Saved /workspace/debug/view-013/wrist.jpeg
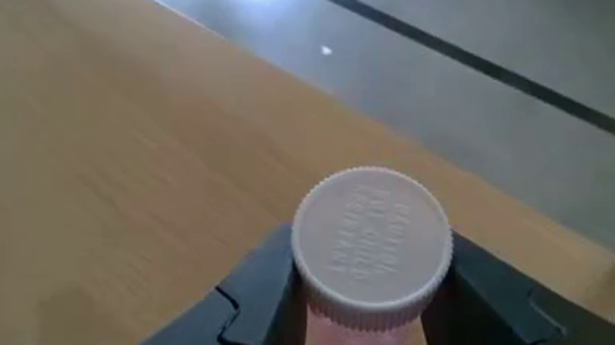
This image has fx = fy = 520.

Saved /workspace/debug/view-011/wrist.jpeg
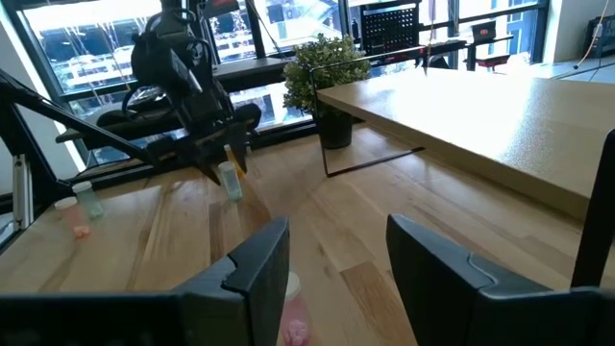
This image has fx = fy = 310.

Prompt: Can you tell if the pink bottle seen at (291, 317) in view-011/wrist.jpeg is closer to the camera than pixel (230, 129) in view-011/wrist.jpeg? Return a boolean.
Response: True

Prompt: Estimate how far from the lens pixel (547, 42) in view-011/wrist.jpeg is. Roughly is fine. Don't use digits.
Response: Four thousand three hundred ten millimetres.

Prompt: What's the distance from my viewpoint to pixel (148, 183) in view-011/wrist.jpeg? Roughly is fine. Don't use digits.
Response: Six hundred fifty-six millimetres.

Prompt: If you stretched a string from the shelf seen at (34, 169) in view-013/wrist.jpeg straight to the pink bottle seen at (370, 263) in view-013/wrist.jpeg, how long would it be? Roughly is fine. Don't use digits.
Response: One hundred fifty-one millimetres.

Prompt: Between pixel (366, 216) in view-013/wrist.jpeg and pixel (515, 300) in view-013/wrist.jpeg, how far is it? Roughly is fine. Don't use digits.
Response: Twenty-six millimetres.

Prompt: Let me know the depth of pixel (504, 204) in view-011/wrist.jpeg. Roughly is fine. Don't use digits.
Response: Three hundred ninety-two millimetres.

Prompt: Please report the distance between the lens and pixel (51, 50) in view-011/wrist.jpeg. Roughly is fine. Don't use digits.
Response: Two thousand eight hundred forty-five millimetres.

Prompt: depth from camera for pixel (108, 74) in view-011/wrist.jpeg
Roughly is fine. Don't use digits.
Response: Three thousand twenty-four millimetres.

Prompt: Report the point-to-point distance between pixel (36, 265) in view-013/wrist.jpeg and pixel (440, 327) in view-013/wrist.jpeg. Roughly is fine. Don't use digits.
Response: One hundred thirty-one millimetres.

